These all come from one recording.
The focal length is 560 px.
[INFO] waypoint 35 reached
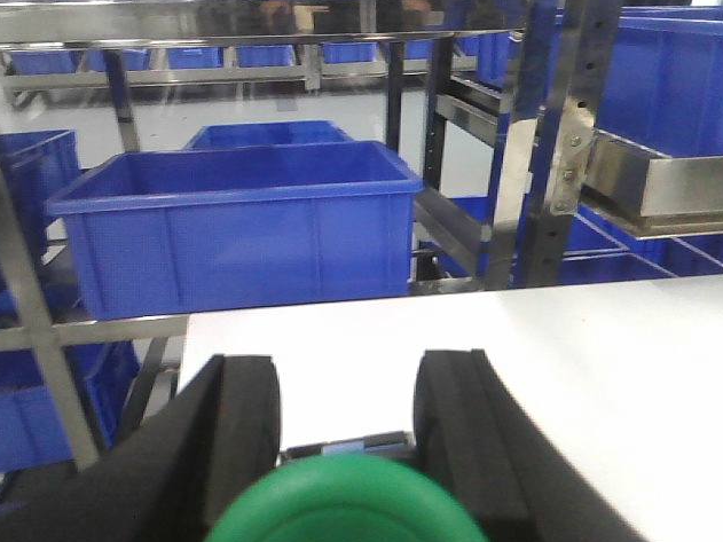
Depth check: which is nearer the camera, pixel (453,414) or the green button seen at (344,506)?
green button seen at (344,506)

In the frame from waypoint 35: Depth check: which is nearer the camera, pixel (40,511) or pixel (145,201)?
pixel (40,511)

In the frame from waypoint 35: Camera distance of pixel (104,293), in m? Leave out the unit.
0.726

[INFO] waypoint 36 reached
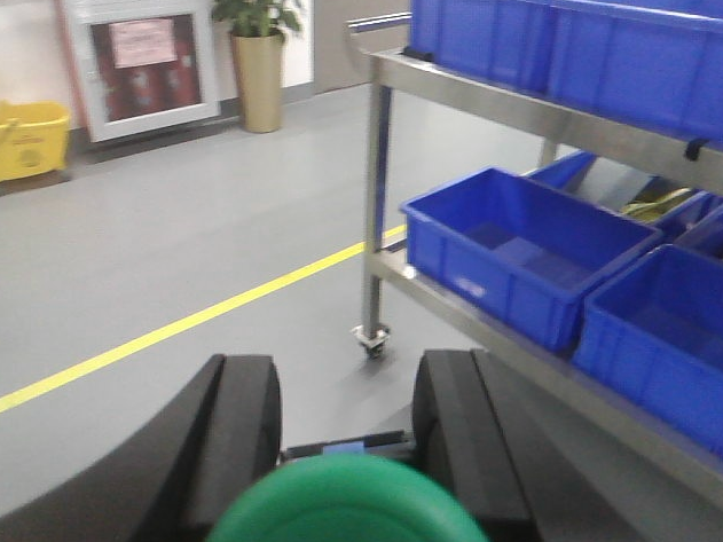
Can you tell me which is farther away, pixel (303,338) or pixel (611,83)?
pixel (303,338)

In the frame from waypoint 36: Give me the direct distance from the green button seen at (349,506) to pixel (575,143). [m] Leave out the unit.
0.903

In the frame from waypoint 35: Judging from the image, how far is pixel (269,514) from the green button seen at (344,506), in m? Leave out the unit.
0.010

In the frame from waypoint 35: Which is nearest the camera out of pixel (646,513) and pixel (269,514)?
pixel (269,514)

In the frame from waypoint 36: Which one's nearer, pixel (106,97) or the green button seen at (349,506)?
green button seen at (349,506)

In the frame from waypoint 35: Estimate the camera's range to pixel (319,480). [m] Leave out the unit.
0.075

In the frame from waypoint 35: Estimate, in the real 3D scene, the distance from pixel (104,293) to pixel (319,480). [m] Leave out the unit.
0.728

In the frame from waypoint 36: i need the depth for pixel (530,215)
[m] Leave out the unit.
1.462

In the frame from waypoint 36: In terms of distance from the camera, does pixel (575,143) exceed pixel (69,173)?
Nope.

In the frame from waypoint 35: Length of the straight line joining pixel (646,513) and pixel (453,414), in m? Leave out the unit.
0.467

